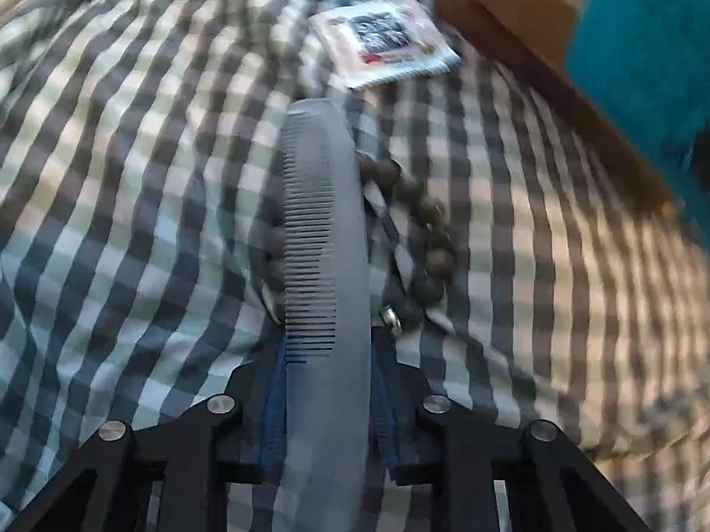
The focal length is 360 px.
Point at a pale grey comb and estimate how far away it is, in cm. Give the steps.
Position in the image: (328, 348)
Opposite edges: (285, 320), (369, 320)
Apparent span = 369 − 285 = 84 px
Actual span ≈ 2.5 cm
Depth = focal length × actual span / apparent span = 360 × 2.5 / 84 = 10.7 cm
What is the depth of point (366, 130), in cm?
14.4
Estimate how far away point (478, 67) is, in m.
0.165
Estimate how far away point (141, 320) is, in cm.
10.7
